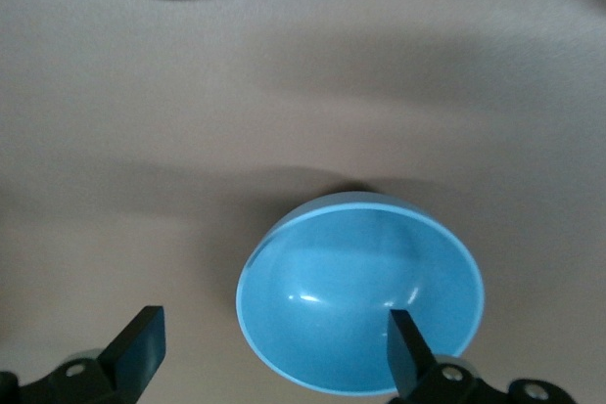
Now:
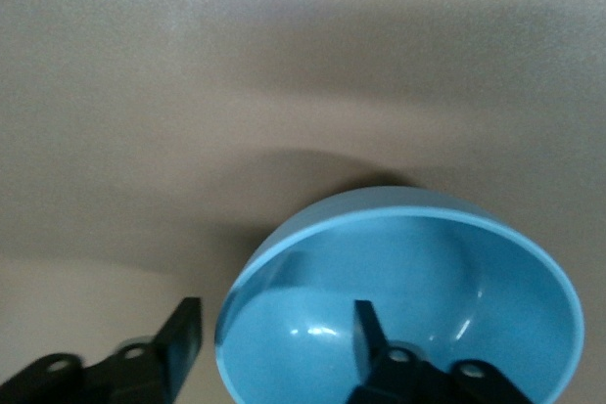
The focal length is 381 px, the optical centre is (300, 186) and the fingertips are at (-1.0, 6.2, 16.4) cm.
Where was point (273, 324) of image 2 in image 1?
[276, 290]
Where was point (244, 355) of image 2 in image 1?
[254, 313]
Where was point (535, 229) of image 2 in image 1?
[459, 226]
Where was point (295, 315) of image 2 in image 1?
[292, 284]
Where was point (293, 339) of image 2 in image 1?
[290, 303]
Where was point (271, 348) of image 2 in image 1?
[274, 309]
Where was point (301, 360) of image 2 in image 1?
[295, 320]
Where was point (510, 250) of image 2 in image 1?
[441, 241]
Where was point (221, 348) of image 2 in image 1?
[239, 303]
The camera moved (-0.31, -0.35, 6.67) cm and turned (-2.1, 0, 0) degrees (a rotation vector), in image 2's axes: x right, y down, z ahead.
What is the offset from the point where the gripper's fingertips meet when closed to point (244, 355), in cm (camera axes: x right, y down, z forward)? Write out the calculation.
Match in image 1: (254, 313)
Lens distortion: small
Without the rotation = (254, 313) rotated by (2.1, 0, 0) degrees = (255, 298)
Parallax in y = 298 - 355 = -57 px
Pixels from centre = 298 - 186 = 112 px
Depth = (focal length * move down - pixels from centre * move ahead) / parallax = (381 * (-0.35) - 112 * 6.67) / (-57) = (-133.35 - 747.04) / (-57) = -880.39 / (-57) = 15.4 cm
Right of the camera = (x - centre x) * depth / focal length = (244 - 300) * 15.4 / 381 = -2.3 cm
Down from the camera = (y - centre y) * depth / focal length = (355 - 186) * 15.4 / 381 = 6.8 cm
Offset = (right, down, depth) - fingertips = (-2.3, 6.8, 15.4) - (-1.0, 6.2, 16.4) = (-1.3, 0.6, -1.0) cm
Between the fingers? yes
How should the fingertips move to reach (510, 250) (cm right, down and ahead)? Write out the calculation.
Match in image 1: (441, 241)
Lens distortion: small
Without the rotation = (441, 241) rotated by (2.1, 0, 0) degrees = (440, 227)
Parallax in x = 440 - 510 = -70 px
Pixels from centre = 440 - 300 = 140 px
Depth = (focal length * move right - pixels from centre * move ahead) / parallax = (381 * (-0.31) - 140 * 6.67) / (-70) = (-118.11 - 933.8) / (-70) = -1051.91 / (-70) = 15.0 cm
Right of the camera: about 8.4 cm
Down from the camera: about 2.6 cm
Offset = (right, down, depth) - fingertips = (8.4, 2.6, 15.0) - (-1.0, 6.2, 16.4) = (9.4, -3.6, -1.4) cm
Between the fingers? no
